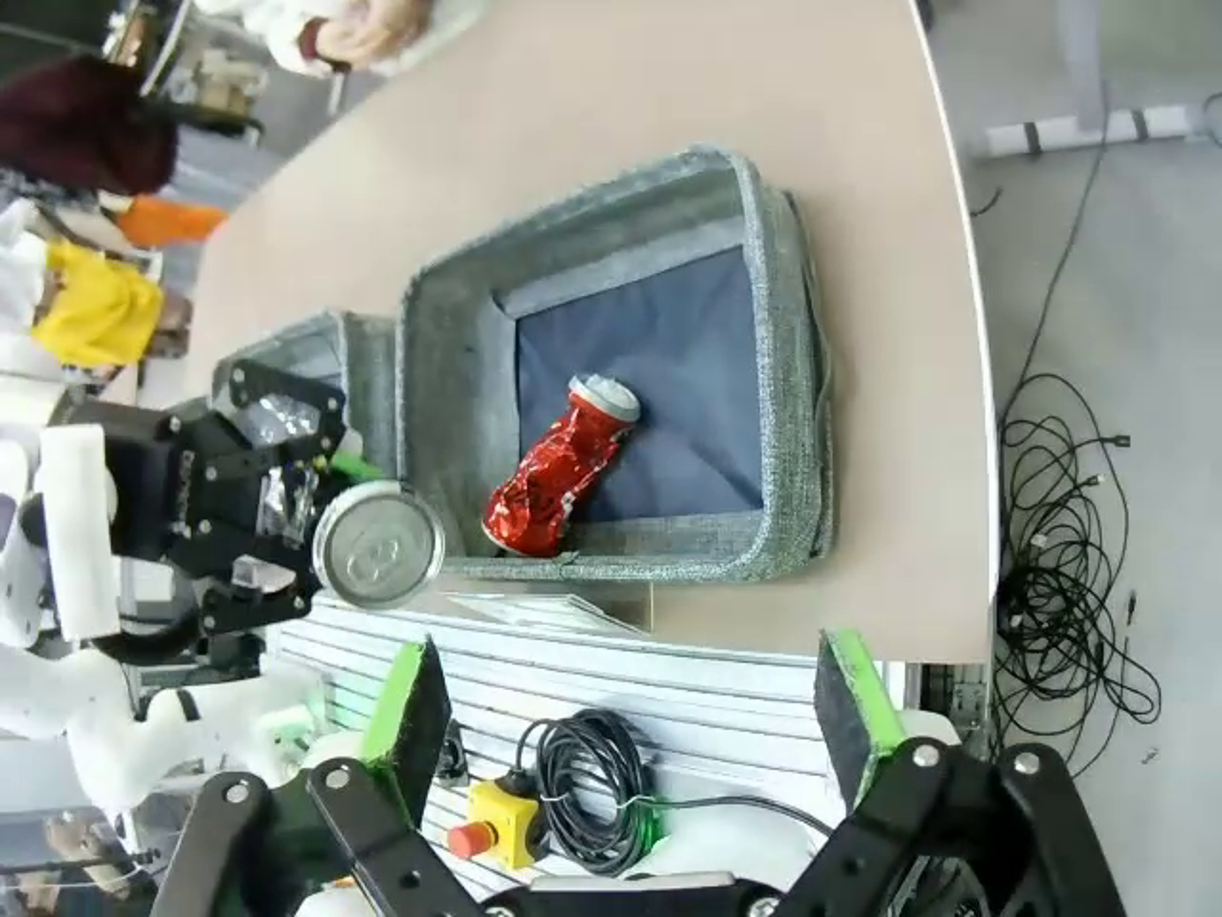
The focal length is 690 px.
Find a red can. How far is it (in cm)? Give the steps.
Location: (527, 511)
Opposite edges: (510, 549), (610, 380)
Span in pixels = √((610 − 510)² + (549 − 380)²) = 196 px
True span ≈ 12.6 cm
Distance = focal length × true span ÷ span in pixels = 690 × 12.6 ÷ 196 = 44.4 cm
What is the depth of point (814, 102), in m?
0.389
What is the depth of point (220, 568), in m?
0.289
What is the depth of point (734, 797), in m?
0.524
